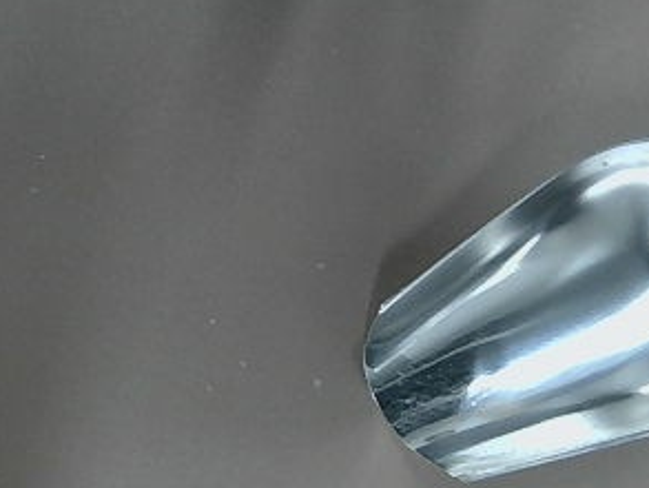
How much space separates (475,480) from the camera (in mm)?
367

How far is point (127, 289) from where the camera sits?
0.36 m

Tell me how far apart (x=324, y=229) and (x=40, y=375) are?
0.11 meters

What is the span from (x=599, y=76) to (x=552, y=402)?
12.3 cm

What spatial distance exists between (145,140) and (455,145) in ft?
0.37

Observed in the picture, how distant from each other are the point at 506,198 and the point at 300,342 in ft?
0.30

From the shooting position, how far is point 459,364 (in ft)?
1.17

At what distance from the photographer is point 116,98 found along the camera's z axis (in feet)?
1.19

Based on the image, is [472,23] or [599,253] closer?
[599,253]

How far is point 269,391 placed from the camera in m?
0.37

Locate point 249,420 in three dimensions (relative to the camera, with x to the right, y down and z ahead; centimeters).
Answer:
(-2.7, 6.3, 36.4)

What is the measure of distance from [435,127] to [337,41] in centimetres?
4.7

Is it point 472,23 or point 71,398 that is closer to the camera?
point 71,398

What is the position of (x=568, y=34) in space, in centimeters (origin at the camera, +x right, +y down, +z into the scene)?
(9.0, -7.7, 38.8)

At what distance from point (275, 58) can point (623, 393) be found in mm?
170

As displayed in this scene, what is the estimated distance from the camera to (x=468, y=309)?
14.00 inches

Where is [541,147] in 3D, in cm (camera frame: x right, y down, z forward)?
(8.0, -3.5, 38.5)

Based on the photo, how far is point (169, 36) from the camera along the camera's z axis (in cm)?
36.6

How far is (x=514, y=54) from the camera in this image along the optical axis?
384 millimetres

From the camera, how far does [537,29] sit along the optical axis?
0.39 m
